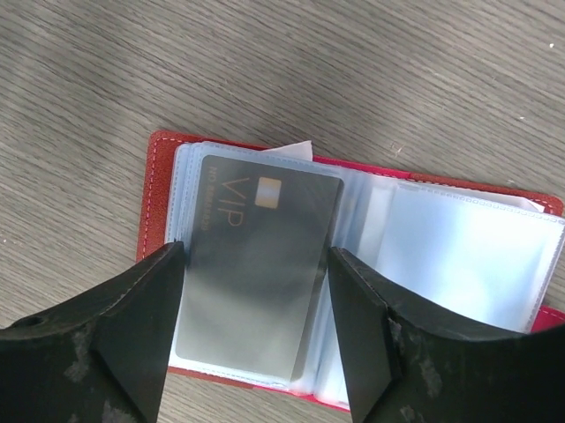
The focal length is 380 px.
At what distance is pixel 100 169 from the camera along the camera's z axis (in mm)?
155

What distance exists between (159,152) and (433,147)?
0.351ft

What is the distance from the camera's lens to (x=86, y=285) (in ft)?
0.539

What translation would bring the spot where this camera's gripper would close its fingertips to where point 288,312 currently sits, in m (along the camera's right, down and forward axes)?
(0.014, 0.023, 0.003)

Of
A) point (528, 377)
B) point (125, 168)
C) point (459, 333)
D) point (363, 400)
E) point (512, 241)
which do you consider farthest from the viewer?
point (125, 168)

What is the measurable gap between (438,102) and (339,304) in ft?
0.273

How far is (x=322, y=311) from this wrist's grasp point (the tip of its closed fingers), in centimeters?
3.5

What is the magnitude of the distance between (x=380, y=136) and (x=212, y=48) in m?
0.072

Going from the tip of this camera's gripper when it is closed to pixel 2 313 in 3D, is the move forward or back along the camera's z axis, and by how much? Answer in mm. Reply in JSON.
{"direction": "forward", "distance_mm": 20}

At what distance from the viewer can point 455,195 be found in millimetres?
135

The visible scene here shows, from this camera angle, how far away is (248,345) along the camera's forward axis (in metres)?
0.155

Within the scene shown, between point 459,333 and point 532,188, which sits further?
point 532,188

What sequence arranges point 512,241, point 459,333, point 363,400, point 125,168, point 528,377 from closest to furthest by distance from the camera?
point 528,377, point 459,333, point 363,400, point 512,241, point 125,168

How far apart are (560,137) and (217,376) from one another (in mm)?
168

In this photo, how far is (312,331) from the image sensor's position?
0.153 m

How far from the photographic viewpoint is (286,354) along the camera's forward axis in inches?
6.11

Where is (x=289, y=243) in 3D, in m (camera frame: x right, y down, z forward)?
(0.002, 0.012, 0.147)

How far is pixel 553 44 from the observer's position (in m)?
0.140

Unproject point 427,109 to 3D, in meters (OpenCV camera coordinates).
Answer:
(0.054, -0.038, 0.145)

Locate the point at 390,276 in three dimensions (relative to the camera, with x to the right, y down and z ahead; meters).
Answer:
(0.040, 0.024, 0.143)

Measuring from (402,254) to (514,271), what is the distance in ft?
0.123

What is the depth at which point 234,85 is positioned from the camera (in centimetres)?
14.6

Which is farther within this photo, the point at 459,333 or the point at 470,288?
the point at 470,288

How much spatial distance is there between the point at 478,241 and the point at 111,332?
119 mm

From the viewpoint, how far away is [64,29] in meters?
0.145

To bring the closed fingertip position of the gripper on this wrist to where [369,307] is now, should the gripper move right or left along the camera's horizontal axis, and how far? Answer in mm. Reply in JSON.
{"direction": "right", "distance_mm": 32}
